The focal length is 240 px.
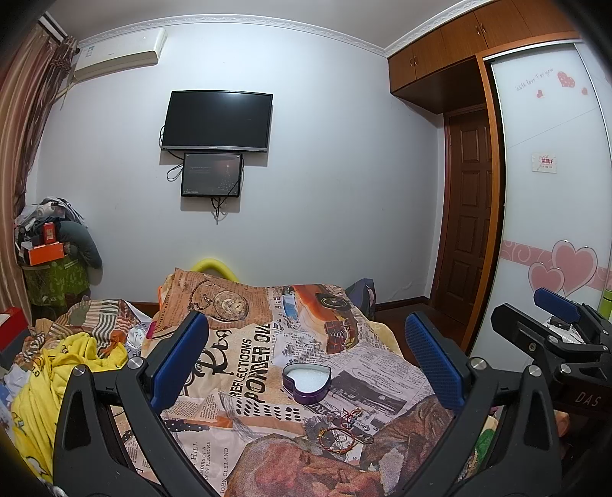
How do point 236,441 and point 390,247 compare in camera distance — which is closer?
point 236,441

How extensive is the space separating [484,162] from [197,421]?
2337 mm

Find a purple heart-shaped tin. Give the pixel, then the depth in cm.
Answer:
(307, 382), 40.9 cm

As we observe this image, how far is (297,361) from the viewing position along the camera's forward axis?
49.9 cm

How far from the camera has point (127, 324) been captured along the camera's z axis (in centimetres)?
76.1

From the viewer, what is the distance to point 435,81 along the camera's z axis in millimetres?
1297

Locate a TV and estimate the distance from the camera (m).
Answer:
(218, 121), 1.316 m

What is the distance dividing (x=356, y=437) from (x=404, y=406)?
0.384ft

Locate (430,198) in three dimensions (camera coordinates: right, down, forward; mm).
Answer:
(1224, -469, 2074)

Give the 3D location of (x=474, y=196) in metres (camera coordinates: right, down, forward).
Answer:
(1.480, -0.441, 1.661)

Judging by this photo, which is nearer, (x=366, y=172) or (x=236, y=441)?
(x=236, y=441)

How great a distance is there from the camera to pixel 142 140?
1215 millimetres

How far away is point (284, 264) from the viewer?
171.8 cm

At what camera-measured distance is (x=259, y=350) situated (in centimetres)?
52.1

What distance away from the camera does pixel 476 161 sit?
159.1 cm

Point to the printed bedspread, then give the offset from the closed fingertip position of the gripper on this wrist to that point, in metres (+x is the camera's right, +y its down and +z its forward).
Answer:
(245, 352), offset (-0.146, 0.218, 0.376)

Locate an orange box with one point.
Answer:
(46, 252)

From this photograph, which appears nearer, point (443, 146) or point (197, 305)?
point (197, 305)

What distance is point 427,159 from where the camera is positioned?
1.990 m

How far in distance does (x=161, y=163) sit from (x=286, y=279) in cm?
123.9

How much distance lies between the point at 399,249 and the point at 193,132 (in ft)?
6.320

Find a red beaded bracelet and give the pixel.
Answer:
(339, 440)
